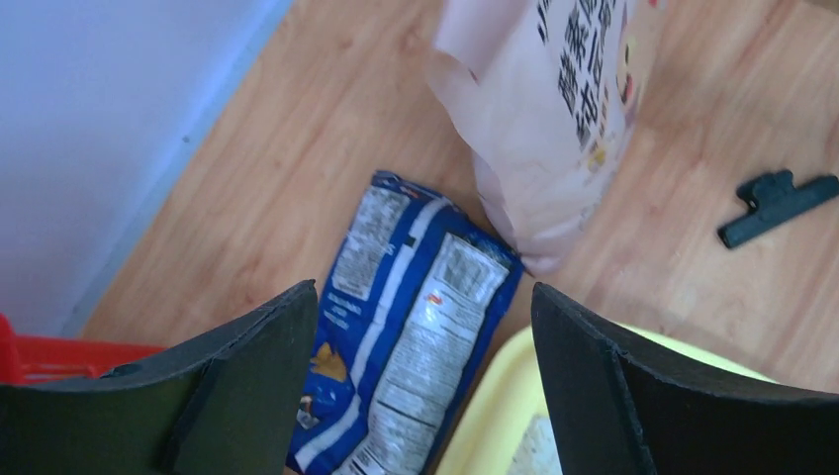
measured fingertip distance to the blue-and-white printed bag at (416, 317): 19 centimetres.
